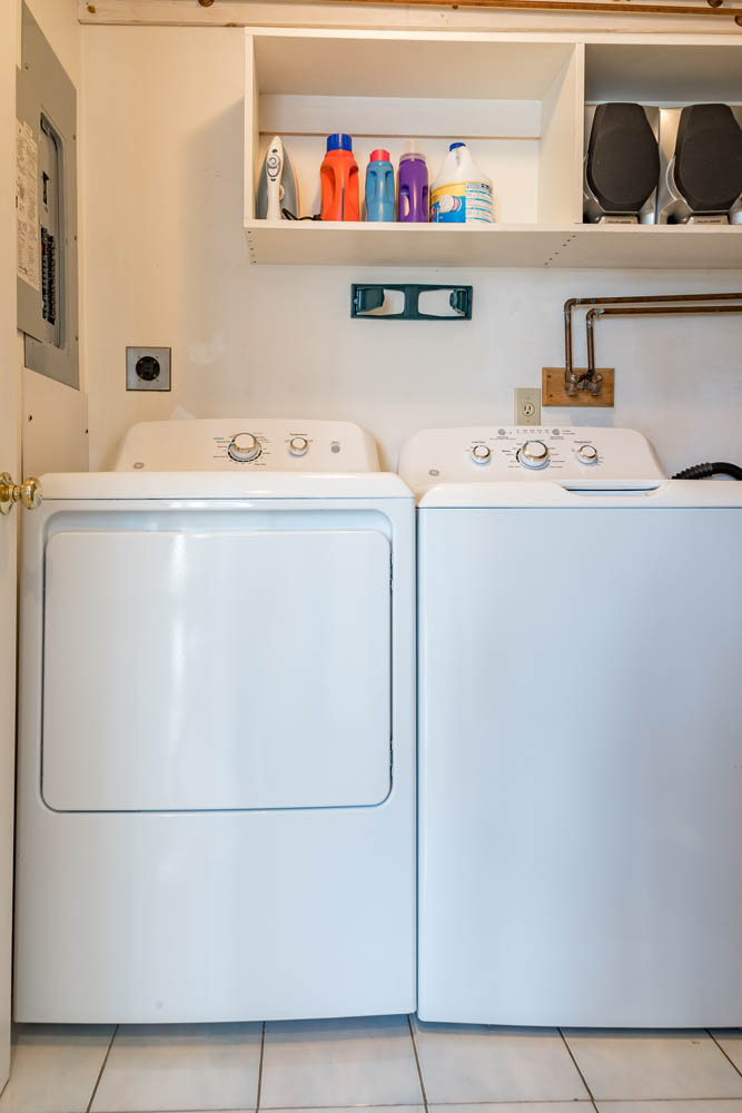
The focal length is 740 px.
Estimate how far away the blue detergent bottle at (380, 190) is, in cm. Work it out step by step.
Opposite edges: (380, 149), (380, 222)
Actual size ~ 16.6 cm
Size in the image = 222 - 149 = 73 px
Depth = focal length * actual size / size in the image = 740 * 16.6 / 73 = 168.3 cm
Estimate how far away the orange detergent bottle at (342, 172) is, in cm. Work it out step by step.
Opposite edges: (340, 134), (340, 221)
Actual size ~ 20.2 cm
Size in the image = 221 - 134 = 87 px
Depth = focal length * actual size / size in the image = 740 * 20.2 / 87 = 171.8 cm
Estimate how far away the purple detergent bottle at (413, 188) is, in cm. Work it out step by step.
Opposite edges: (413, 143), (413, 223)
Actual size ~ 18.4 cm
Size in the image = 223 - 143 = 80 px
Depth = focal length * actual size / size in the image = 740 * 18.4 / 80 = 170.2 cm
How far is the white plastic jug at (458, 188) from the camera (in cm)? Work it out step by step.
Opposite edges: (460, 141), (460, 223)
Actual size ~ 18.5 cm
Size in the image = 223 - 141 = 82 px
Depth = focal length * actual size / size in the image = 740 * 18.5 / 82 = 167.0 cm
